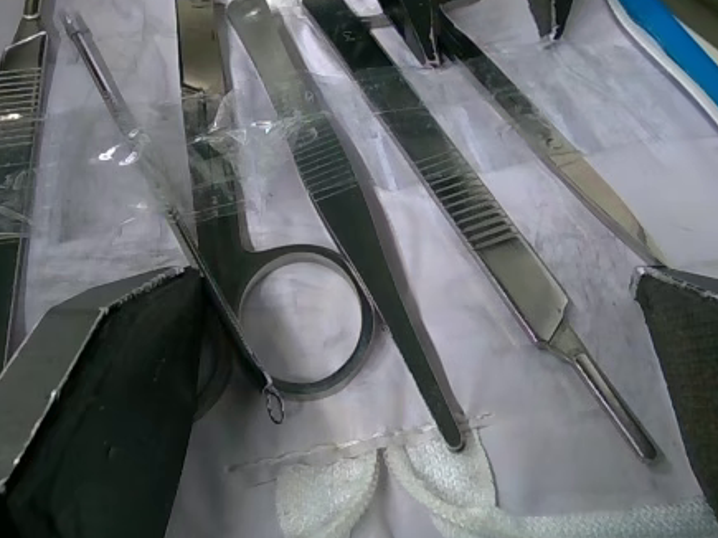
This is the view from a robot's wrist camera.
Q1. Distance from the point at (599, 198) to the point at (588, 165) (millimetres)? Digits only.
A1. 9

Q2. I'd like the distance from the camera to the point at (454, 60). (in millimetres) Digits only.
A2. 149

Q3. For the point at (352, 251) and the point at (651, 472), which is farther from the camera?
A3. point at (352, 251)

Q4. does the point at (588, 467) exceed 50 mm in distance from the camera
True or false?
A4. True.

Q5. Which has the larger depth value, the point at (12, 45) or the point at (599, 198)?
A5. point at (12, 45)

Q6. What is the distance between the camera and the point at (588, 165) (millimetres)? Digits only.
A6. 128

Q7. Can you measure the point at (352, 251) to the point at (651, 472) (millimetres)? Digits only.
A7. 57

